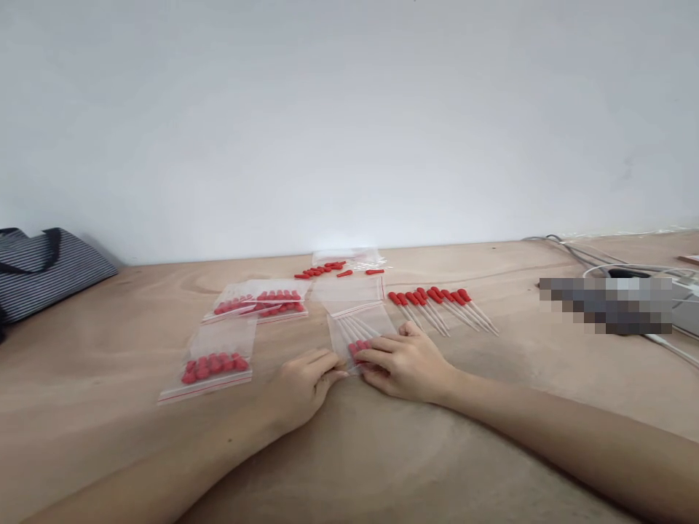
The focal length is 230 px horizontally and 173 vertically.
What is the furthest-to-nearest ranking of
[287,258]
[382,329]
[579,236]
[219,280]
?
[579,236]
[287,258]
[219,280]
[382,329]

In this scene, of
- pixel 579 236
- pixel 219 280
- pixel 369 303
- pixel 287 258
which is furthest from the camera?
pixel 579 236

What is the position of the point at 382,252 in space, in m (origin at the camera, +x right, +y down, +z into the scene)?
(0.092, -0.034, 0.624)

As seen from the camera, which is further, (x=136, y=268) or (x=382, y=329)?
(x=136, y=268)

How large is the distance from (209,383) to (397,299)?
311mm

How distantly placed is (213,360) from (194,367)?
24mm

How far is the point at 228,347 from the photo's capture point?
32.9 centimetres

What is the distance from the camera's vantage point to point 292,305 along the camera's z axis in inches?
16.48

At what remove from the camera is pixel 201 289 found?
1.648 ft

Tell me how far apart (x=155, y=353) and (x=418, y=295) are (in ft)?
1.419

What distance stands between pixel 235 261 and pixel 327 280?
0.943 feet

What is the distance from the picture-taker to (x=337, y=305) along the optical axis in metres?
0.415

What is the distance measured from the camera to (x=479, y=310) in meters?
0.386

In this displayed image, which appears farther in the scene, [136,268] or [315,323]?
[136,268]

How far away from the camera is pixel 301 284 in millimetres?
487

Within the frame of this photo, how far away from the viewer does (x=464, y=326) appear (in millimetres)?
355

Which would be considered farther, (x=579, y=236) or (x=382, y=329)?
(x=579, y=236)

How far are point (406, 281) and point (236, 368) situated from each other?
352 millimetres

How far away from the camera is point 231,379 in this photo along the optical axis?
0.931ft

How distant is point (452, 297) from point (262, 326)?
1.106ft

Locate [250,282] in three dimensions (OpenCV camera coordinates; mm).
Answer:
(-218, 62, 513)

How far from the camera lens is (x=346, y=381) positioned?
27.7 cm

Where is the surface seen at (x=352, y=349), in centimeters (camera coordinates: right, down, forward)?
(0.4, 16.1, 31.7)
